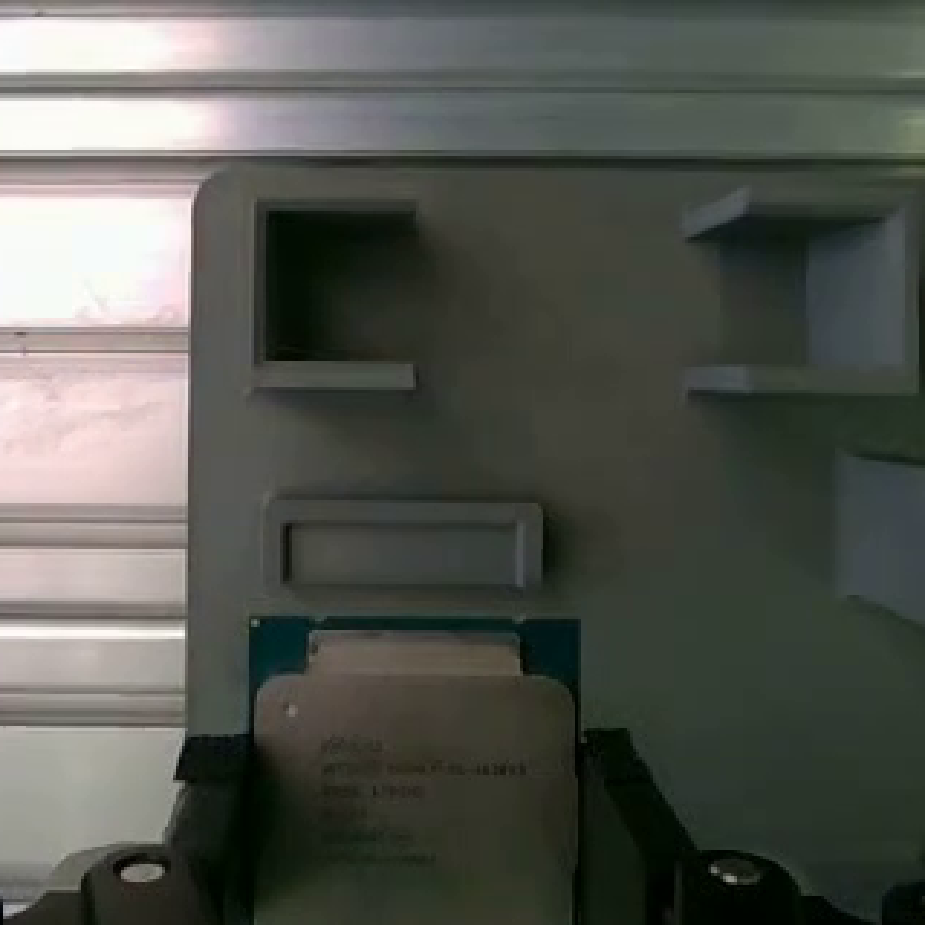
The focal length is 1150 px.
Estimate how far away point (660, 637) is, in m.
0.249
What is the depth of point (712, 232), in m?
0.241
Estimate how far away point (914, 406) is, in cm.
25.0
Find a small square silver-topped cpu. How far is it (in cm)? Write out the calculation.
Pixel: (417, 854)
Endpoints: (267, 828), (576, 828)
Size in the image = 576 - 267 = 309 px
True size ~ 4.0 cm
Distance = focal length * true size / size in the image = 1150 * 4.0 / 309 = 14.9 cm
